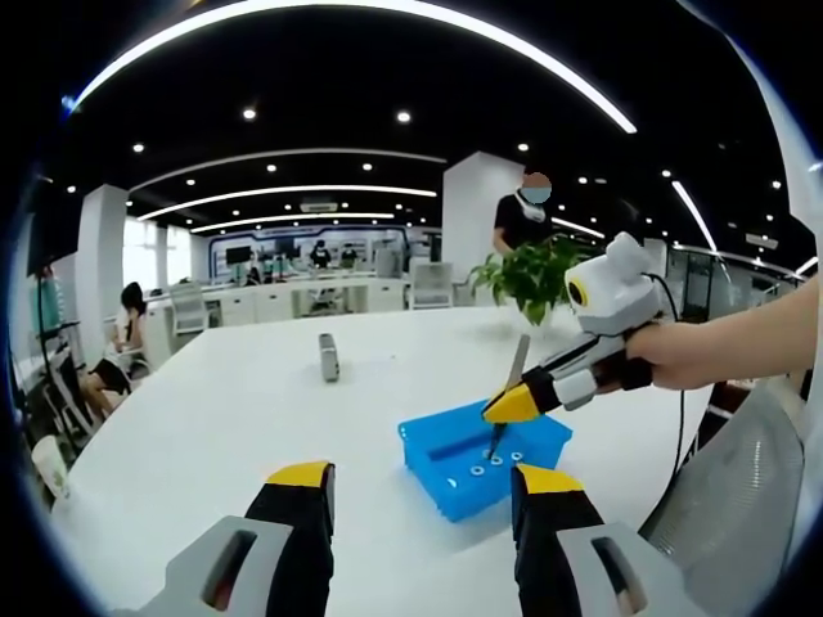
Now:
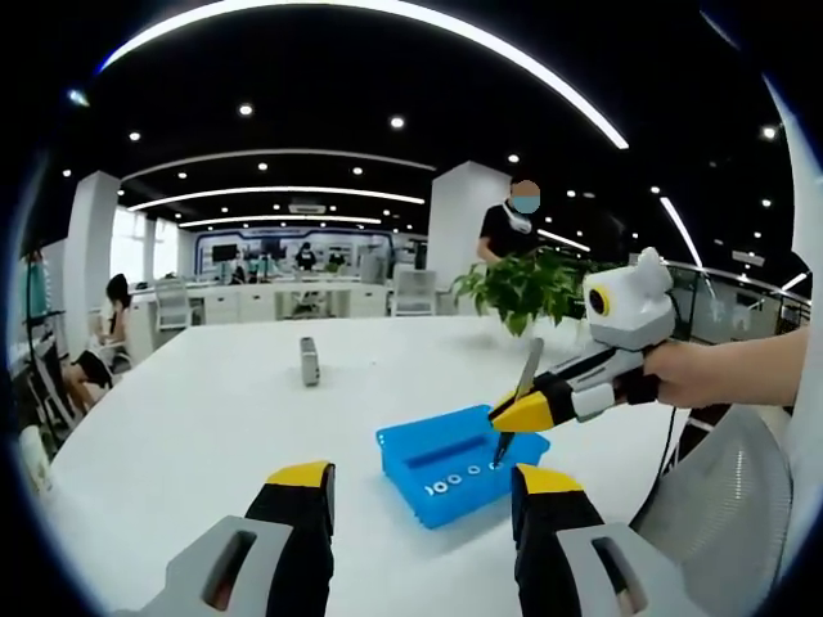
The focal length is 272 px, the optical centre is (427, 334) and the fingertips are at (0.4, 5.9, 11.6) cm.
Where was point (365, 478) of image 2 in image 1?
[387, 472]
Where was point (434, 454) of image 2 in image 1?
[456, 446]
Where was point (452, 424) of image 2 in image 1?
[472, 415]
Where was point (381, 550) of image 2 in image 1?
[401, 545]
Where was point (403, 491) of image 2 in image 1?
[425, 484]
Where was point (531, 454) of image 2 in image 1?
[553, 443]
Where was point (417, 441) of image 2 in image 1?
[438, 433]
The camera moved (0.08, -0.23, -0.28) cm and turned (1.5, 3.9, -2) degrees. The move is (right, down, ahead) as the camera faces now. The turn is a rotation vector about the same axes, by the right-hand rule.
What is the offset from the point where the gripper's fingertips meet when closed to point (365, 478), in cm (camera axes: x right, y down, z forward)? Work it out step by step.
Same point in image 1: (387, 472)
Lens distortion: too large to triangulate
Depth ≈ 27.2 cm
Right of the camera ≈ -7.0 cm
Down from the camera ≈ 16.3 cm
Offset = (right, down, depth) - fingertips = (-7.0, 16.3, 27.2) - (0.4, 5.9, 11.6) = (-7.4, 10.4, 15.6) cm
Would closing now pinch that exact spot? no
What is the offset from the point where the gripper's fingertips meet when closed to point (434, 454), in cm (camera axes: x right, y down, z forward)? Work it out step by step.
Same point in image 1: (456, 446)
Lens distortion: small
With the camera's turn undone = (456, 446) rotated by (-1.5, -3.9, 2) degrees = (434, 455)
Disparity in y = 455 - 454 = 1 px, too small to triangulate
Depth ≈ 31.9 cm
Right of the camera ≈ 0.8 cm
Down from the camera ≈ 15.1 cm
Offset = (right, down, depth) - fingertips = (0.8, 15.1, 31.9) - (0.4, 5.9, 11.6) = (0.4, 9.2, 20.3) cm
Would closing now pinch that exact spot? no
